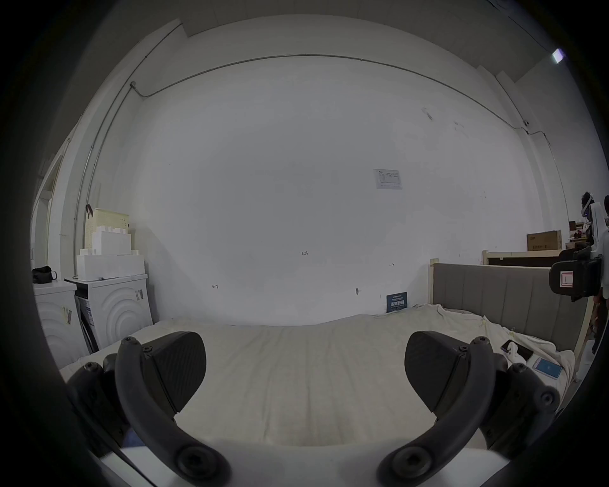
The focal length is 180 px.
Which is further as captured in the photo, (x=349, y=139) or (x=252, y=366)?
(x=349, y=139)

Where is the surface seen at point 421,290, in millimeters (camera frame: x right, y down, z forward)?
(889, 356, 1160)

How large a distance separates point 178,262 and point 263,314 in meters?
0.755

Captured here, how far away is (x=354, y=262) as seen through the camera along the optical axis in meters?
1.166

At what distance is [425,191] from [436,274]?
2.157 ft

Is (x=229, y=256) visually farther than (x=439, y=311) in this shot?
Yes

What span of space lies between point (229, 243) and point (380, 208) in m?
1.075

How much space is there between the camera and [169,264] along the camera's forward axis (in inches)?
44.85

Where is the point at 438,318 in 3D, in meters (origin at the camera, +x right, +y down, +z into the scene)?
(0.757, 0.425, 0.781)

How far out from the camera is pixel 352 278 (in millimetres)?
1159

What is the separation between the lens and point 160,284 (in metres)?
1.127

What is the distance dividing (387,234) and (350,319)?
0.633 m

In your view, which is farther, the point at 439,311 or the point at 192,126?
the point at 192,126

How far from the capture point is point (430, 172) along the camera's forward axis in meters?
1.213

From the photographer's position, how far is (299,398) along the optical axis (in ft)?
1.372

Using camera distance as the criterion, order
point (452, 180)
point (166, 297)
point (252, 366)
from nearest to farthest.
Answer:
1. point (252, 366)
2. point (166, 297)
3. point (452, 180)

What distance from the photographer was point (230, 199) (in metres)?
1.175

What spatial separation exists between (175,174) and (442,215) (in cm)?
224.9

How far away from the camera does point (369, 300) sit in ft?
3.778

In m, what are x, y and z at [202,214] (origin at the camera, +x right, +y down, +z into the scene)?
(-0.749, -0.214, 1.165)

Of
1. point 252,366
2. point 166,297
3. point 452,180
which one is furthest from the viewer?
point 452,180

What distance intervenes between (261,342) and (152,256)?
3.794ft

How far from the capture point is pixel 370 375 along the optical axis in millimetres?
492
